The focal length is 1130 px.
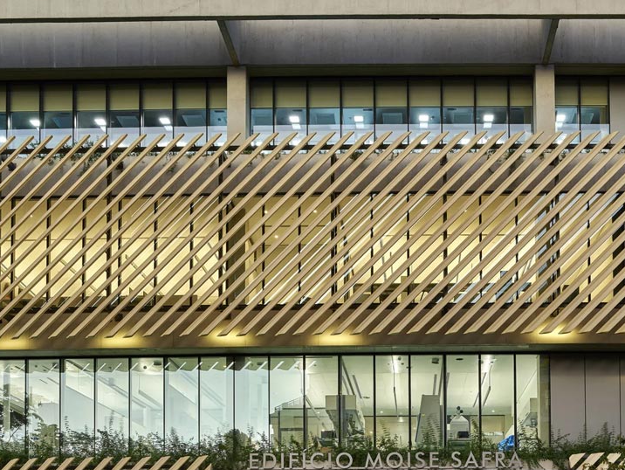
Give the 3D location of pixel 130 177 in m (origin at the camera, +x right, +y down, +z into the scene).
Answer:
(-4.66, -1.46, 29.22)

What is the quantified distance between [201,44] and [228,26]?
5.13ft

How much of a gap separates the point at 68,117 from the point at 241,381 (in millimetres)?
9618

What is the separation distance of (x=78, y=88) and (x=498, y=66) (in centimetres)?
1219

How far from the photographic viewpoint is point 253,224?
28986 mm

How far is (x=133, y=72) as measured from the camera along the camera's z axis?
33044 millimetres

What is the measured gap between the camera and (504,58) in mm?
31801

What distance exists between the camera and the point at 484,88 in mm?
32719

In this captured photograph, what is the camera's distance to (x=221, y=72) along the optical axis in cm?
3286

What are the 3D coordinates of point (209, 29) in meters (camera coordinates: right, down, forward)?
(-2.93, -5.83, 32.54)

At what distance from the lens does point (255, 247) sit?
28.6 metres

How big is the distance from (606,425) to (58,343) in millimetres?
14198

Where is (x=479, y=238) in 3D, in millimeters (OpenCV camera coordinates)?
(4196, 101, 28334)

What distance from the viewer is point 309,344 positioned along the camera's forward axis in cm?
2878

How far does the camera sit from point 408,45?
3218 centimetres

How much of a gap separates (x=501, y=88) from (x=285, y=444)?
11948mm

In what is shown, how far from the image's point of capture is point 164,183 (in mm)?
29148

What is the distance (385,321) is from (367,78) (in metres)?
8.47
